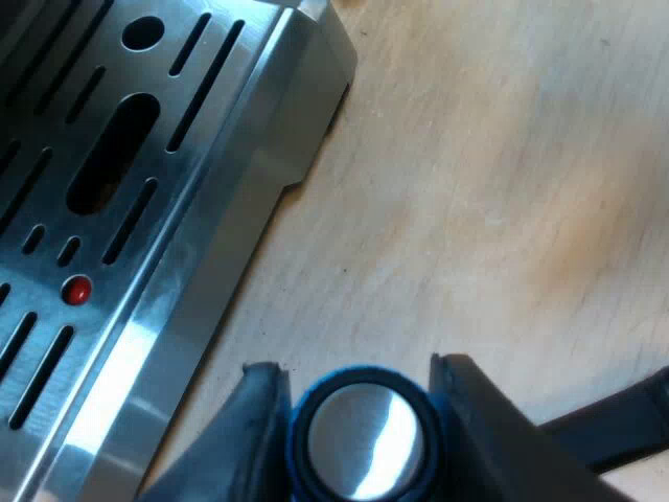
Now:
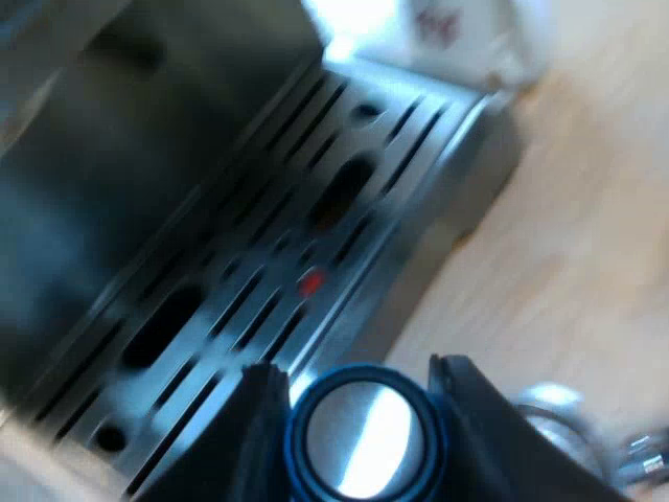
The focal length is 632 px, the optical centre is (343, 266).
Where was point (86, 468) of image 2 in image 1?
out of view
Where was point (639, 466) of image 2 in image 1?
hidden
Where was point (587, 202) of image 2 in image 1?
[435, 129]
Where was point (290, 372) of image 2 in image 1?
[59, 420]
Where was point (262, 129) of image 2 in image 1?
[0, 71]
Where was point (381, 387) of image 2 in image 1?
moved
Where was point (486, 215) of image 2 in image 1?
[319, 158]
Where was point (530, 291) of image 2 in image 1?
[377, 249]
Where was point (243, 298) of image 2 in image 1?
out of view
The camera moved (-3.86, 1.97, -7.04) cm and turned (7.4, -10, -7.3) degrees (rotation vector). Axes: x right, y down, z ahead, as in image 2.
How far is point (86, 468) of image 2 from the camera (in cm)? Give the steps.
Match in image 1: out of view, so can't triangulate
Depth by eye ≈ 27.7 cm
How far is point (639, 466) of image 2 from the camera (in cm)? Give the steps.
Match in image 1: hidden, so can't triangulate
Depth by eye ≈ 24.9 cm
